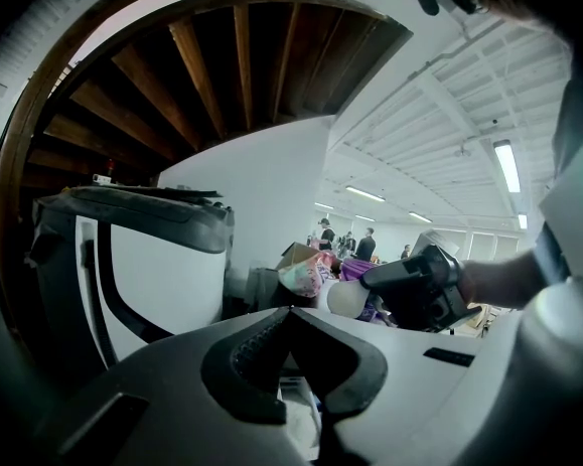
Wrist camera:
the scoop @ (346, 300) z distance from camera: 0.17 m
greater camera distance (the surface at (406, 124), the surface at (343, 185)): the surface at (343, 185)
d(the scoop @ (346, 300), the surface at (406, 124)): 2.32 m
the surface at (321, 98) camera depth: 1.22 m
